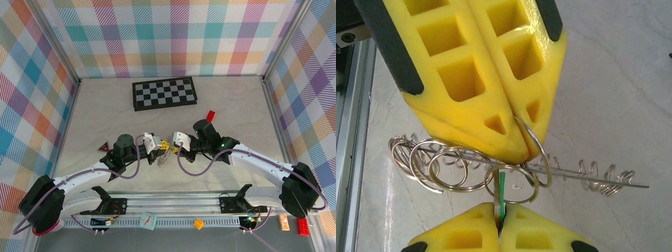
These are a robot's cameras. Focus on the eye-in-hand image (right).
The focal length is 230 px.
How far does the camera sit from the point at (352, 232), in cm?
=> 21.7 cm
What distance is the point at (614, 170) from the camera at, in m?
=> 0.268 m
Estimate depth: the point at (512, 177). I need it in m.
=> 0.254 m
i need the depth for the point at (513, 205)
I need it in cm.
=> 8.8 cm
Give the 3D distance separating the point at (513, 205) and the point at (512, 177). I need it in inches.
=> 6.6 in
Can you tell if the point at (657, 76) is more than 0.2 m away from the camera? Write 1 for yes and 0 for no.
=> 1
